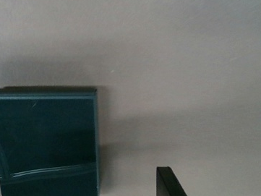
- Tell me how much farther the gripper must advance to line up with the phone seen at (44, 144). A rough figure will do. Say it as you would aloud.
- two centimetres
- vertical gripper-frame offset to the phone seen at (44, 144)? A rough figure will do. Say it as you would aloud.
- one centimetre up
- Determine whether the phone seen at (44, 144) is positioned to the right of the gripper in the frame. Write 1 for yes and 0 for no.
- 0
